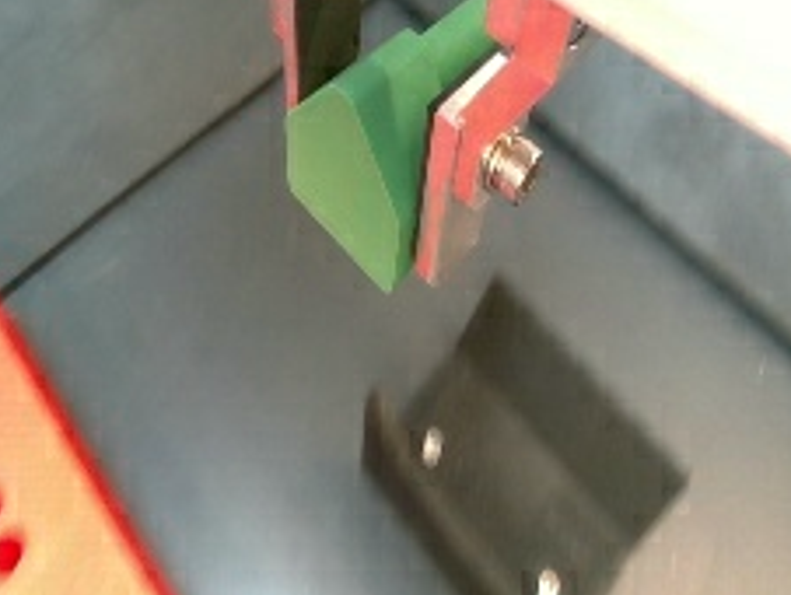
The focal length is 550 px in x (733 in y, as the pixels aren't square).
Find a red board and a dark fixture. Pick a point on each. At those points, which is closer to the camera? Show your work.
Red board: at (29, 544), depth ≈ 23.4 cm
Dark fixture: at (537, 491), depth ≈ 28.6 cm
Compare the depths: 23.4 < 28.6
Closer to the camera: red board
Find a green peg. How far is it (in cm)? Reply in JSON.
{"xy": [369, 152], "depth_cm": 13.0}
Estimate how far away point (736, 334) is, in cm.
33.0
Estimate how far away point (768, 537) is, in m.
0.284
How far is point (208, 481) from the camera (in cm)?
29.5
